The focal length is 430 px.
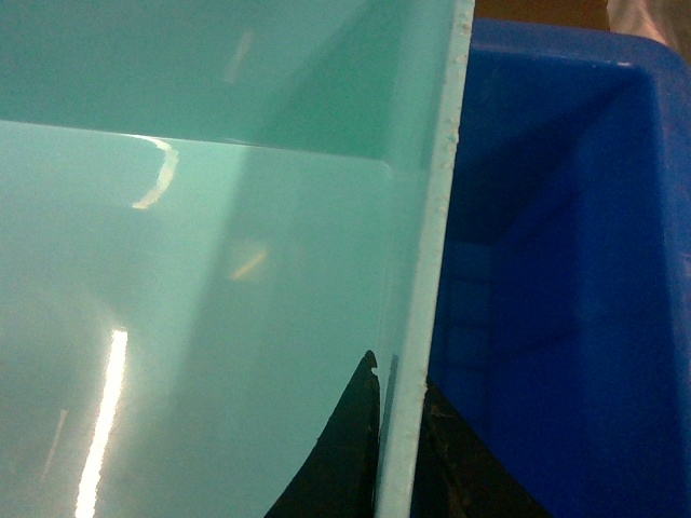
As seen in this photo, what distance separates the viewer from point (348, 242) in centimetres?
17.4

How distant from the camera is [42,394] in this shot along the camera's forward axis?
158mm

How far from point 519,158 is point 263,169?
0.120m

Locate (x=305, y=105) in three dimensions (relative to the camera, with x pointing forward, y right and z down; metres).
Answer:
(0.165, -0.017, -0.062)

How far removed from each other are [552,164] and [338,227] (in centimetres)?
11.2

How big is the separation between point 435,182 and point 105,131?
174 millimetres

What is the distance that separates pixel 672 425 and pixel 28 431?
21.1cm

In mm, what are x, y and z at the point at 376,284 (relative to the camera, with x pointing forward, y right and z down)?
(168, 10, 6)

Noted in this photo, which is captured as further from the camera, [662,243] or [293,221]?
[293,221]

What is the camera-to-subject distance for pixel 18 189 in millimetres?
181

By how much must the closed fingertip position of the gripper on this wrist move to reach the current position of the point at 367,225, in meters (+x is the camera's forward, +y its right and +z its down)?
(0.074, -0.002, -0.040)

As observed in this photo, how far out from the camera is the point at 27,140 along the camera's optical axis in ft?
0.617

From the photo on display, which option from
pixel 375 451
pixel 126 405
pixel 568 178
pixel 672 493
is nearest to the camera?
pixel 375 451

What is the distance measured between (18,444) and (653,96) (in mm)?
264

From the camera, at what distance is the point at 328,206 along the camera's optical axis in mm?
180

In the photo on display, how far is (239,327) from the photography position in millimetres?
164

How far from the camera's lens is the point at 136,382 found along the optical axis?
15.9 cm

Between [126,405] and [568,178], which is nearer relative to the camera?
[126,405]

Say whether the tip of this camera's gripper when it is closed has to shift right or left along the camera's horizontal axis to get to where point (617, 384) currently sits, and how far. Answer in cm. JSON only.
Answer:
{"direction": "right", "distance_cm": 8.4}

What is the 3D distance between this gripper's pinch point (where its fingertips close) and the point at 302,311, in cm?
6.9

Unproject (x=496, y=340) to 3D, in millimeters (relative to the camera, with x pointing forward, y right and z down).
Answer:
(277, 93, 46)

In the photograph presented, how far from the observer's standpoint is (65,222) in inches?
6.97

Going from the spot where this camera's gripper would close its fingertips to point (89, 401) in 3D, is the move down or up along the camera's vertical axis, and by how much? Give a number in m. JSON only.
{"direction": "down", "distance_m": 0.026}

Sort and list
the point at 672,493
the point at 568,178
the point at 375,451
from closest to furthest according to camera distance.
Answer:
the point at 375,451 < the point at 672,493 < the point at 568,178

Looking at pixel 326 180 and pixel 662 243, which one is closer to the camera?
pixel 662 243

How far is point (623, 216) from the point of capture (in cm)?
16.2

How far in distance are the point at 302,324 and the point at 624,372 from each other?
4.48 inches
